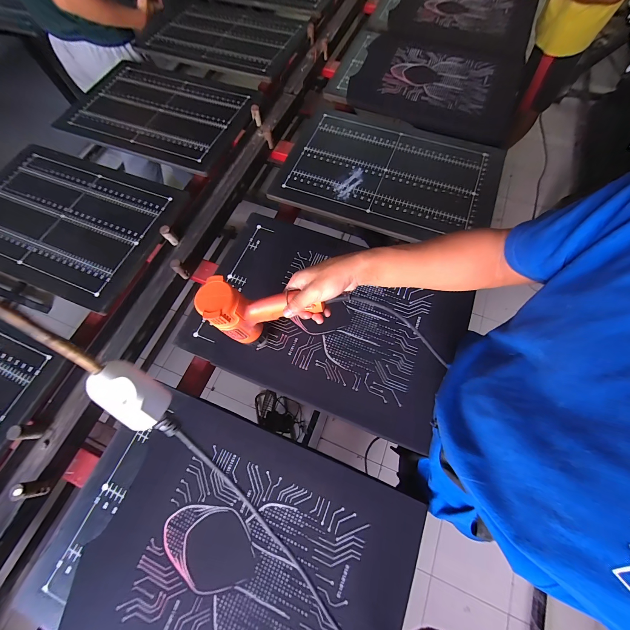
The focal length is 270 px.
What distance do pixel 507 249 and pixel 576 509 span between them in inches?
11.51

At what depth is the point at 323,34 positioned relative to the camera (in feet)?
3.666

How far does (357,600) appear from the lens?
1.435 feet

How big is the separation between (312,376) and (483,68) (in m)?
1.258

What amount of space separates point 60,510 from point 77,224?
1406 millimetres

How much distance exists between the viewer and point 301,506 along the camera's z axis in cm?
48.6

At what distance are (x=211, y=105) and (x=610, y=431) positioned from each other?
1.268 m

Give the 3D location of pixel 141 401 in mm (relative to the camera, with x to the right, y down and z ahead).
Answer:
(-155, 77, 239)

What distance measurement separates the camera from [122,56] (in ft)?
3.600

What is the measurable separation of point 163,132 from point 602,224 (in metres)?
1.146

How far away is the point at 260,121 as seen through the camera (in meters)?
0.857

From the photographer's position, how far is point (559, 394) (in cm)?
25.1

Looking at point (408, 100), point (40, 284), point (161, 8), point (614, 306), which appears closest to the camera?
point (614, 306)

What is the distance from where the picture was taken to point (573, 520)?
20.7cm

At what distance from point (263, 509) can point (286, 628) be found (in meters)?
0.167

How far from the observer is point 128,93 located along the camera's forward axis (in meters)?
0.974

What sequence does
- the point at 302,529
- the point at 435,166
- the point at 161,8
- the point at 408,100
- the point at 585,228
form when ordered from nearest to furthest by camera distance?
the point at 585,228
the point at 302,529
the point at 435,166
the point at 408,100
the point at 161,8

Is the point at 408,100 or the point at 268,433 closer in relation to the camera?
the point at 268,433

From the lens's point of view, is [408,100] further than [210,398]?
No

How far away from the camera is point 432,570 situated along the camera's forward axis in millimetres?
1202

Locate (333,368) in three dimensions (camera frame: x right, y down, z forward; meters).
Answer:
(0.040, 0.114, 0.576)

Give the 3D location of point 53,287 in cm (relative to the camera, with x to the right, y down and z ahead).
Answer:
(-65.3, -6.8, 66.9)

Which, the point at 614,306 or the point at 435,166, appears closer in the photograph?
the point at 614,306
